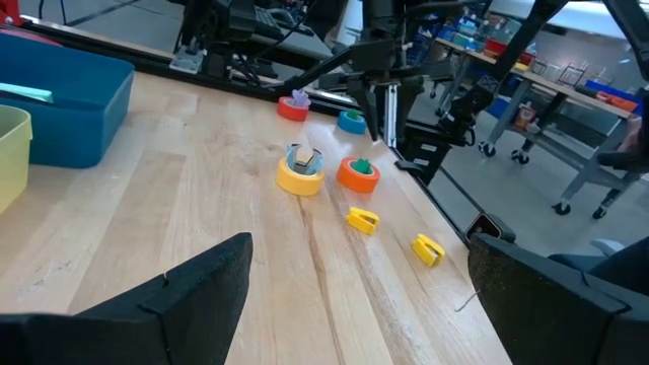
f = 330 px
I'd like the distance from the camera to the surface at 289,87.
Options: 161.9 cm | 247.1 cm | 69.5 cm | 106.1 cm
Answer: 69.5 cm
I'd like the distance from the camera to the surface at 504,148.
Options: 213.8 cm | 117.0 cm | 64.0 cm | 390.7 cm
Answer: 390.7 cm
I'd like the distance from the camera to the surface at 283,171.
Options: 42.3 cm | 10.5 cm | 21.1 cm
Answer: 42.3 cm
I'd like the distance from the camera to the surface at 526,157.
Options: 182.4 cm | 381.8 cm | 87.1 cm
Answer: 381.8 cm
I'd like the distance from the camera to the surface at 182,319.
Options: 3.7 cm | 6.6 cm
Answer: 6.6 cm
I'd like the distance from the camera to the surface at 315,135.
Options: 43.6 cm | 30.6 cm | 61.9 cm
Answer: 61.9 cm
